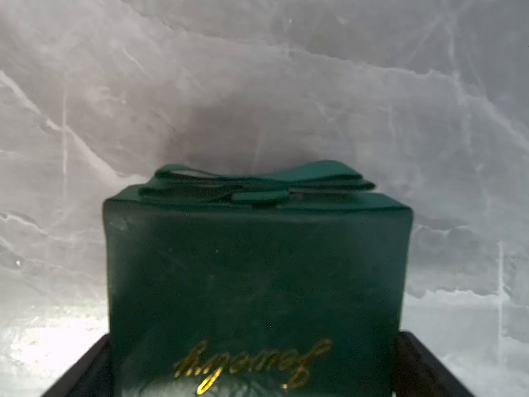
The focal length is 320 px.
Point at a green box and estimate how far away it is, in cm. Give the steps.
Location: (254, 266)
Opposite edges: (108, 310), (401, 310)
Size in the image = 401 − 108 = 293 px
True size ≈ 8.0 cm
Distance = focal length × true size / size in the image = 320 × 8.0 / 293 = 8.7 cm
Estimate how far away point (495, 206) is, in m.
0.13
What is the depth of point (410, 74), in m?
0.12
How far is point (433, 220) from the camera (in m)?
0.13
